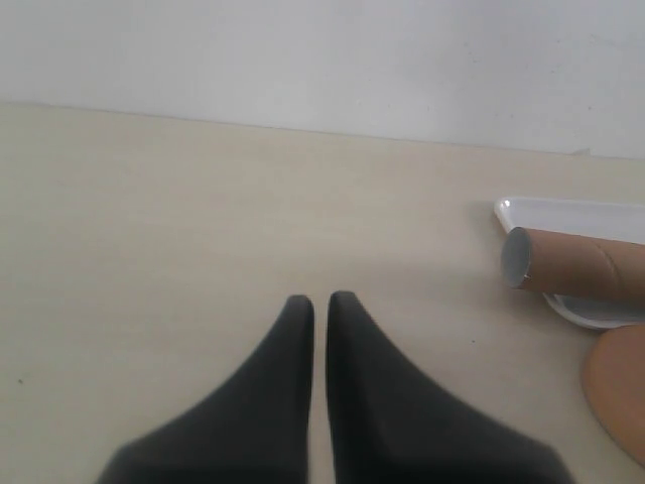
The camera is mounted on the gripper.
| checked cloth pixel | Checked cloth not found |
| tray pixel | (574, 214) |
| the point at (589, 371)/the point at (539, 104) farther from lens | The point at (539, 104) |
